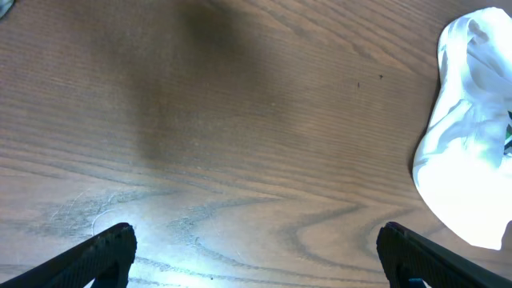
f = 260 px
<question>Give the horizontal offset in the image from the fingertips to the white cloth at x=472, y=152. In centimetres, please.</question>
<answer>Something like 31 cm to the right.</answer>
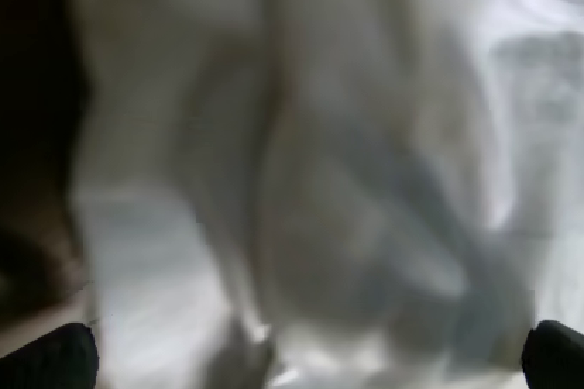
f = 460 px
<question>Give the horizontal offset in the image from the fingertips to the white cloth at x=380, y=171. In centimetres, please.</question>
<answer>Something like 2 cm to the right.</answer>
